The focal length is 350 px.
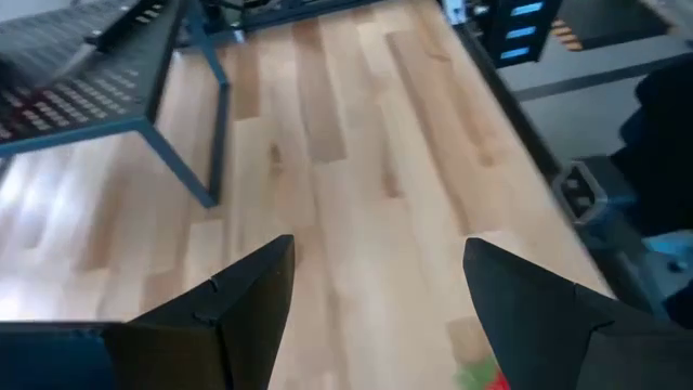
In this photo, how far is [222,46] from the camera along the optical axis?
56.8 cm

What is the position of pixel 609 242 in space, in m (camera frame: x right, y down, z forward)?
(0.215, 0.036, 0.286)

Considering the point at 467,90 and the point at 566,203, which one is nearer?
the point at 566,203

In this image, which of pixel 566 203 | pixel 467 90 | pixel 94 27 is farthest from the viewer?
pixel 467 90

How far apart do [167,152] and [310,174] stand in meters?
0.144

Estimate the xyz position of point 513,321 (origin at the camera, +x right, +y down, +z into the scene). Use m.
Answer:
(0.038, 0.028, 0.080)

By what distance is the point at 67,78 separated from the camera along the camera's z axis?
1.029ft

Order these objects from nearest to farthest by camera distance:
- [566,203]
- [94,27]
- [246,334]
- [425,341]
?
1. [246,334]
2. [425,341]
3. [566,203]
4. [94,27]

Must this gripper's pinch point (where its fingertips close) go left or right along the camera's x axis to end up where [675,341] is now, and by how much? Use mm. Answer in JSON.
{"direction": "right", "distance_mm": 32}

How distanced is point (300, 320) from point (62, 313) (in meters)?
0.241

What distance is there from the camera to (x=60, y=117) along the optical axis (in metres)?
0.284

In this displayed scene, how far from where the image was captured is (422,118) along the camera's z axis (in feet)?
1.356

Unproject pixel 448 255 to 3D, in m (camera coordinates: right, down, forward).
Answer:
(0.090, 0.051, 0.314)

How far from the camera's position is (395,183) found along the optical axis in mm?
366

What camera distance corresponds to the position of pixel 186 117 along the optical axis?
0.479m

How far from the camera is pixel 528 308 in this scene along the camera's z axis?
0.073 meters

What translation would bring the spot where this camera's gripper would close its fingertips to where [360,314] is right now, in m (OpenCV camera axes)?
(-0.001, 0.079, 0.187)

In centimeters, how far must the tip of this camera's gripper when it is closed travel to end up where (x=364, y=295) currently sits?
20.7

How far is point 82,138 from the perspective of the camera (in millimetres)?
280

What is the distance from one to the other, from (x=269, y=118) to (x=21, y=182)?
338mm

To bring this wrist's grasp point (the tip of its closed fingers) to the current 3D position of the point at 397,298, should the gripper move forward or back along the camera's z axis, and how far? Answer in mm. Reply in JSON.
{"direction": "forward", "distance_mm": 190}

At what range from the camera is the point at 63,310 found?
0.340 m

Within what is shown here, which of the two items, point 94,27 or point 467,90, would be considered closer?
point 94,27

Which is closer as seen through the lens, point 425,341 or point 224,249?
point 425,341

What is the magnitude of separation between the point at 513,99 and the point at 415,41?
6.69 inches

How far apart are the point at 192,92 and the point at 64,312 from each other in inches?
12.59

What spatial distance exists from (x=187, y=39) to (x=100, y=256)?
14.73 inches
